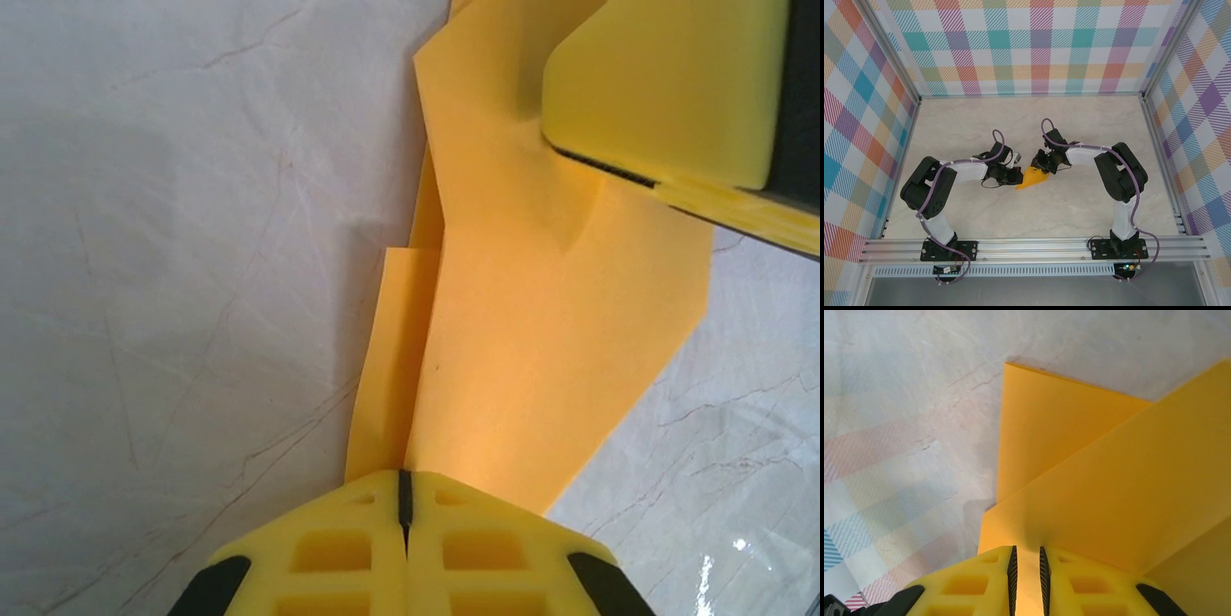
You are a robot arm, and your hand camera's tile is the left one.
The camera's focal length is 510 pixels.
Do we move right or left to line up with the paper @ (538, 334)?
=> Should be right.
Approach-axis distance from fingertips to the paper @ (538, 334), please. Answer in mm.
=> Estimated 28 mm.
